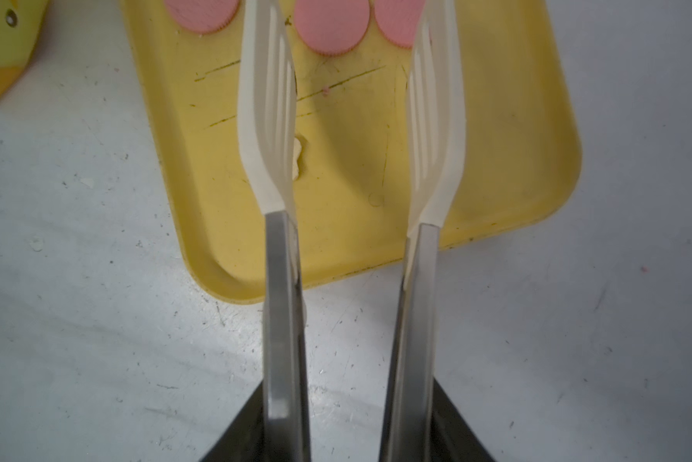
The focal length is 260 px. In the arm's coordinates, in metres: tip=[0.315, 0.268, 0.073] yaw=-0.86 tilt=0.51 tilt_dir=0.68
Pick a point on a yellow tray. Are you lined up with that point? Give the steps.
Yellow tray: pixel (522, 162)
Where the gripper would land: (348, 327)
Offset right in the image ~ 0.099 m
Offset up in the image ~ 0.089 m
Image right, in the arm's axes = (cos(yaw), sin(yaw)) = (cos(-0.86), sin(-0.86)) = (0.652, -0.758)
Image up, in the arm's axes = (-sin(yaw), cos(yaw)) = (0.758, 0.652)
Move = offset right * image right + offset up * image up = 0.099 * (0.652, -0.758) + 0.089 * (0.758, 0.652) = (0.132, -0.017) m
New position = tip + move = (0.315, 0.268) + (0.132, -0.017) = (0.447, 0.251) m
Distance to move = sqrt(0.132**2 + (-0.017)**2) = 0.133 m
Lined up (within 0.02 m)? 0.133 >= 0.02, so no
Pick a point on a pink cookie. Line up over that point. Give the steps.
Pink cookie: pixel (331, 19)
Where the gripper would land: (348, 327)
Offset right in the image ~ -0.011 m
Offset up in the image ~ 0.164 m
Image right, in the arm's axes = (cos(yaw), sin(yaw)) = (cos(-0.86), sin(-0.86)) = (0.652, -0.758)
Image up, in the arm's axes = (-sin(yaw), cos(yaw)) = (0.758, 0.652)
Move = offset right * image right + offset up * image up = -0.011 * (0.652, -0.758) + 0.164 * (0.758, 0.652) = (0.117, 0.115) m
New position = tip + move = (0.315, 0.268) + (0.117, 0.115) = (0.432, 0.383) m
Distance to move = sqrt(0.117**2 + 0.115**2) = 0.164 m
Lined up before moving (within 0.02 m)? 0.164 >= 0.02, so no
